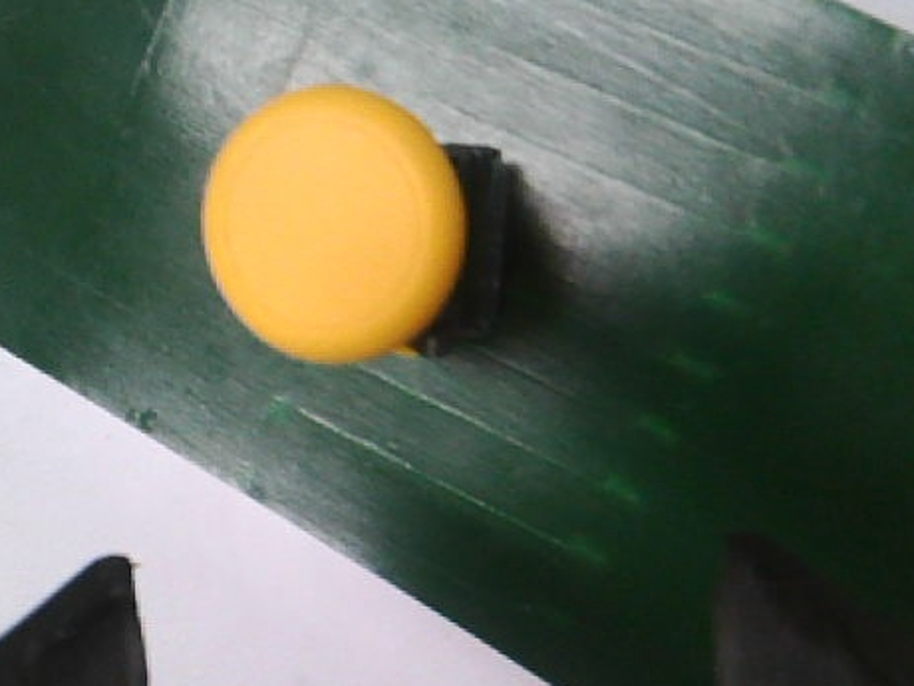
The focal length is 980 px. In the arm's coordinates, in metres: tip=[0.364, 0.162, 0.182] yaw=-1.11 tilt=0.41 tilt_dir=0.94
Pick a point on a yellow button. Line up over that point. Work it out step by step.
Yellow button: pixel (332, 207)
Spot straight below the gripper: (528, 503)
Offset right in the picture ≈ -0.017 m
Offset up in the picture ≈ 0.053 m
Picture right, in the arm's axes = (cos(yaw), sin(yaw)) = (cos(-1.11), sin(-1.11)) = (0.445, -0.896)
Picture up, in the arm's axes = (-sin(yaw), cos(yaw)) = (0.896, 0.445)
Move = offset right × picture right + offset up × picture up = -0.017 × (0.445, -0.896) + 0.053 × (0.896, 0.445) = (0.040, 0.039) m
Target = tip + move = (0.364, 0.162) + (0.040, 0.039) = (0.404, 0.201) m
Distance to move = √(0.040² + 0.039²) = 0.056 m
Lined up already (within 0.02 m)? 0.056 ≥ 0.02, so no
